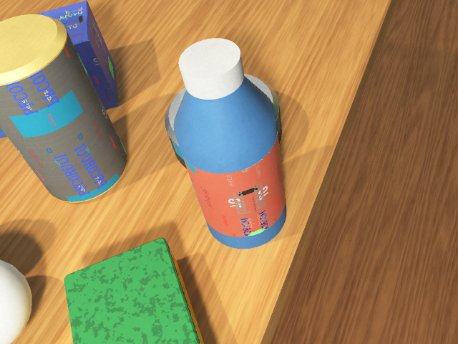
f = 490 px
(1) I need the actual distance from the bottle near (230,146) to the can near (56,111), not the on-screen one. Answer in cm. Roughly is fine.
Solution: Just about 12 cm.
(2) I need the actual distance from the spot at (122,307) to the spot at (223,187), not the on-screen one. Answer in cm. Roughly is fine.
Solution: Just about 9 cm.
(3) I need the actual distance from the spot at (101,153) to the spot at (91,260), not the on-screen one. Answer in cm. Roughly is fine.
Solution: Just about 7 cm.
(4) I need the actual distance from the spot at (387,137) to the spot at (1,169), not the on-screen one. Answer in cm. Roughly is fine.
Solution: Just about 95 cm.
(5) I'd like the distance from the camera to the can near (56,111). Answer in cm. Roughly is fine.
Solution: Depth: 30 cm.
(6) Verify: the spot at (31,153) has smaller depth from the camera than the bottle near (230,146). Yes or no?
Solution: No
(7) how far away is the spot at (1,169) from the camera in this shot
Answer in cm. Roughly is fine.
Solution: Depth: 40 cm.
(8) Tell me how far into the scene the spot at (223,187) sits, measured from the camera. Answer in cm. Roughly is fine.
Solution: It's about 26 cm away.
